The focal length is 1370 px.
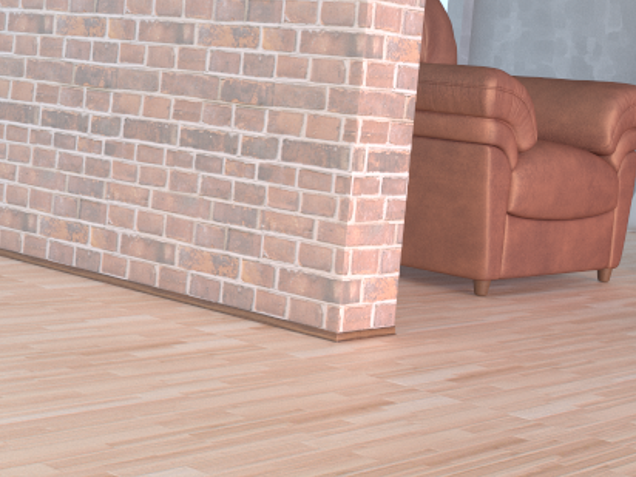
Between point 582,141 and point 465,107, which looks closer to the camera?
point 465,107

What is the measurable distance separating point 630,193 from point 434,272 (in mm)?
680

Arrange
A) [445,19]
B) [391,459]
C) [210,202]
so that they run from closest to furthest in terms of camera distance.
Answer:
[391,459], [210,202], [445,19]

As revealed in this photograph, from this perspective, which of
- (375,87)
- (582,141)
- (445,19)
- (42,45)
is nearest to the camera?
(375,87)

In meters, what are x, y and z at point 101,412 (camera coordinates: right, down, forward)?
(-0.34, 0.27, 2.16)

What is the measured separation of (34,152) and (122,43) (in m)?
0.43

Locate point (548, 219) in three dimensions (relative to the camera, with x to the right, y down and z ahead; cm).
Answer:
(66, -6, 397)

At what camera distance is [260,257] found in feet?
10.1

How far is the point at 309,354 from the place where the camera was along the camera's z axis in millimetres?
2773

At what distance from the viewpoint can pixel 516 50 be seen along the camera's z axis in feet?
22.5

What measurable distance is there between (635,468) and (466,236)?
5.36 ft

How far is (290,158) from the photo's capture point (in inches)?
118

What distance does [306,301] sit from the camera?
2981mm

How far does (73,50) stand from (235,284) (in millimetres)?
812

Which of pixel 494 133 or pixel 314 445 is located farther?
pixel 494 133

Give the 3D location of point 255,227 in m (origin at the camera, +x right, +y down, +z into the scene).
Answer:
(-0.14, -0.02, 3.07)

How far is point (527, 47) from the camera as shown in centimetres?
682

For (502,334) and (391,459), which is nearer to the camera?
(391,459)

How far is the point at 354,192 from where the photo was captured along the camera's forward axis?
2901 millimetres

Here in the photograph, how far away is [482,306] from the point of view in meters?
3.61

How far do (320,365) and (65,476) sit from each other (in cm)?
92

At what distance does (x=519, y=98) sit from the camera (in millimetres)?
3718

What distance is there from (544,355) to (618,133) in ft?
4.50
